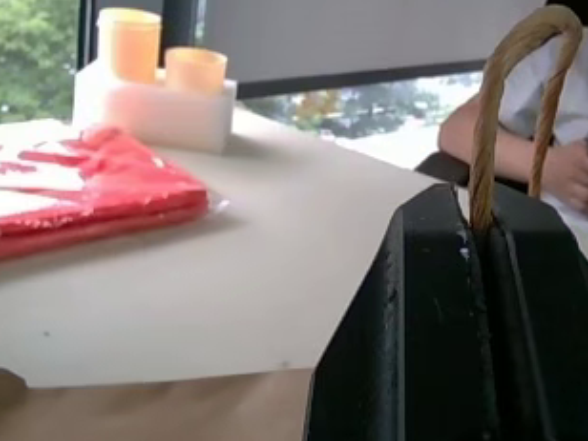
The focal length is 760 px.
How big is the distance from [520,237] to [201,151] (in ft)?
2.283

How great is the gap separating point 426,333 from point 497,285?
0.011 meters

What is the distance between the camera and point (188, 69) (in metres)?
0.740

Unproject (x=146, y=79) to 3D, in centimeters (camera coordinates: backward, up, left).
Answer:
(-73.8, 13.7, 14.0)

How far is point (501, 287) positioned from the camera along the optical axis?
70mm

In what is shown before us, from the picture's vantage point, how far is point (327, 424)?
0.064 meters

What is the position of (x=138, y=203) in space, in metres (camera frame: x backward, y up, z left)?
(-0.574, 0.014, 0.113)

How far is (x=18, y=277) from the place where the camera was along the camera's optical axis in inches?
19.98

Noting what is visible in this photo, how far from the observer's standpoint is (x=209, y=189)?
27.06 inches

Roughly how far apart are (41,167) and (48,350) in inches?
8.10

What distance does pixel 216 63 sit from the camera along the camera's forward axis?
74.9cm

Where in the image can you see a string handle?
[512, 94]

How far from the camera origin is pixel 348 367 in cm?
7.0

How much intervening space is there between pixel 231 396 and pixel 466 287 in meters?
0.333

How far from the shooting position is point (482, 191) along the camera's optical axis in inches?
3.33
